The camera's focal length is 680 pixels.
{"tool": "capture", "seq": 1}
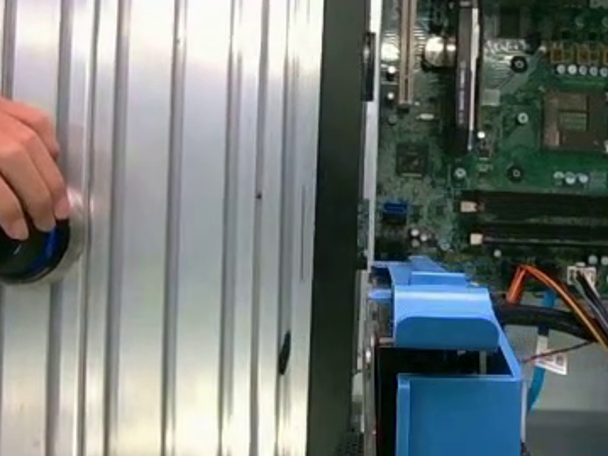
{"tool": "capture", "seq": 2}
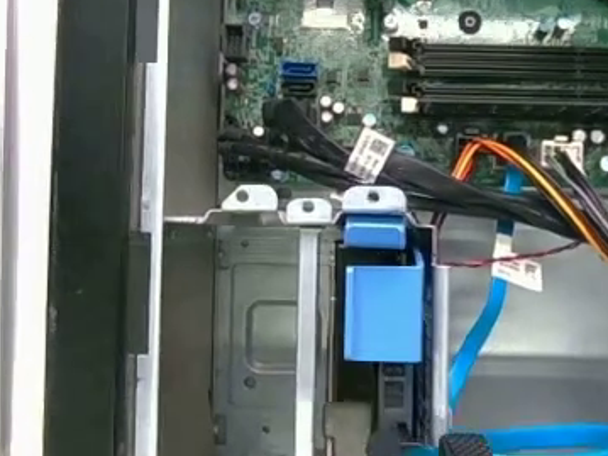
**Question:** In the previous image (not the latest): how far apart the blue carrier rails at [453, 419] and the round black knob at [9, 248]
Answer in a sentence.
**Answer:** I get 39.2 cm.

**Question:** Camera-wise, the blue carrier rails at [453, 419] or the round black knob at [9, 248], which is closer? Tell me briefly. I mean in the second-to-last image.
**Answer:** Closer: the blue carrier rails

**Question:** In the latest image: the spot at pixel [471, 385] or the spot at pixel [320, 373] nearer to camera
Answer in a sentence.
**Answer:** The spot at pixel [320, 373] is closer to the camera.

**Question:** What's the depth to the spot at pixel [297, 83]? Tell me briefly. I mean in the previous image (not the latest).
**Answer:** 48.0 cm from the camera.

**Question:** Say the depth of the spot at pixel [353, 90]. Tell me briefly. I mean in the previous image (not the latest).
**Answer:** Around 29.7 cm.

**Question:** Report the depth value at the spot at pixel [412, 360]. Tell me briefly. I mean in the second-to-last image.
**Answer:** About 11.2 cm from the camera.

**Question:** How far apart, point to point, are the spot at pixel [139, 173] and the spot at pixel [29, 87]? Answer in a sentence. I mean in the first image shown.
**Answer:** They're about 9.9 cm apart.

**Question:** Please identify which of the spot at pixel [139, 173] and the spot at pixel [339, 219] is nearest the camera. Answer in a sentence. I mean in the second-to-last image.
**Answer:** Pretty sure it's the spot at pixel [339, 219].

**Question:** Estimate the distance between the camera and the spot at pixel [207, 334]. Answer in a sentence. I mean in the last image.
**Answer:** That's 33.4 cm.

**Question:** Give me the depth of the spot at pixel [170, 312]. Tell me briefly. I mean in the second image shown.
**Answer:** 27.2 cm.

